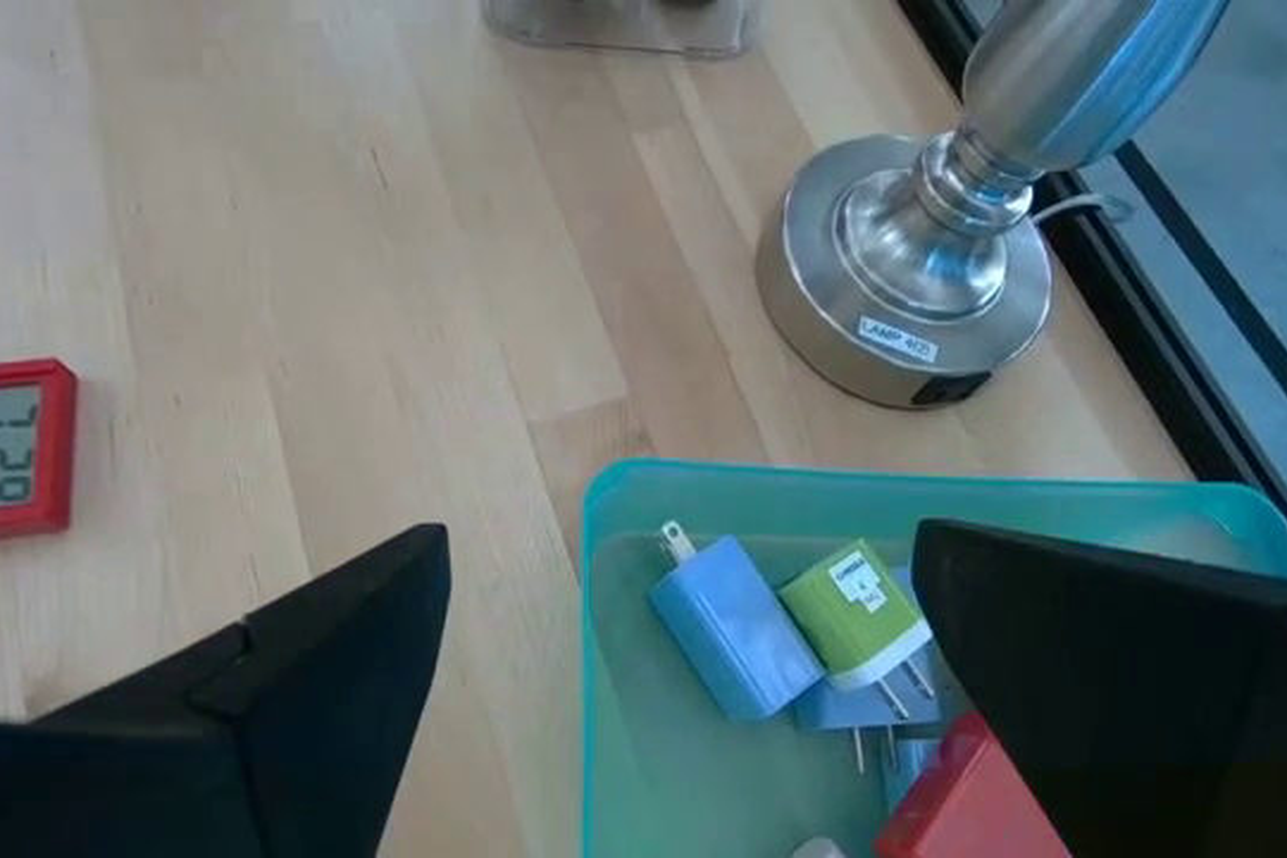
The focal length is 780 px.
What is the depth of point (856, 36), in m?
0.439
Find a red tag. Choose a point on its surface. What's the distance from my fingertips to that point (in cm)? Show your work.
Where the fingertips would meet: pixel (695, 559), depth ≈ 10.9 cm
Red tag: pixel (8, 446), depth ≈ 27.4 cm
Forward = object depth - fingertip depth = 27.4 - 10.9 = 16.5 cm
Right of the fingertips ≈ -22.8 cm
Down from the fingertips ≈ -1.1 cm
Total distance = sqrt(forward^2 + right^2 + down^2) = sqrt(16.5^2 + (-22.8)^2 + (-1.1)^2) = 28.2 cm
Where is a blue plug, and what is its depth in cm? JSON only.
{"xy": [723, 625], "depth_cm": 25.4}
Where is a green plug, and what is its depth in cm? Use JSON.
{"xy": [861, 608], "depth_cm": 24.6}
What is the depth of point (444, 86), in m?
0.381
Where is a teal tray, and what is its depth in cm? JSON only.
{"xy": [649, 513], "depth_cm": 29.0}
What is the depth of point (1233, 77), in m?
1.819
